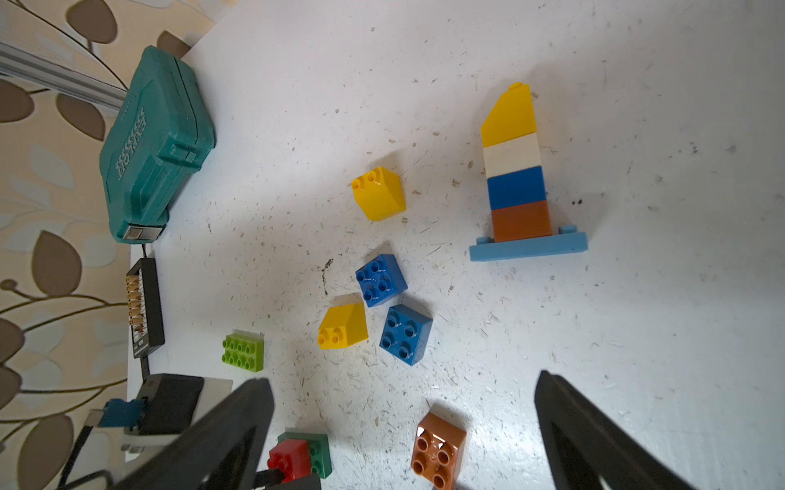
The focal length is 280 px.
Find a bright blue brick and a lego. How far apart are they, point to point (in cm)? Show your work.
Bright blue brick: at (407, 325), depth ≈ 20.7 cm
Lego: at (377, 189), depth ≈ 22.3 cm
Gap across the image ≈ 10.1 cm
Depth gap = 22.3 − 20.7 = 1.6 cm
Straight-line distance = √(gap across the image² + depth gap²) = √(10.1² + 1.6²) = 10.2 cm
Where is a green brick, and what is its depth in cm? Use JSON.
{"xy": [317, 439], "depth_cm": 26.0}
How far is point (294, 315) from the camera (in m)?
0.298
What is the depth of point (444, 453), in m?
0.191
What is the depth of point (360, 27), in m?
0.284
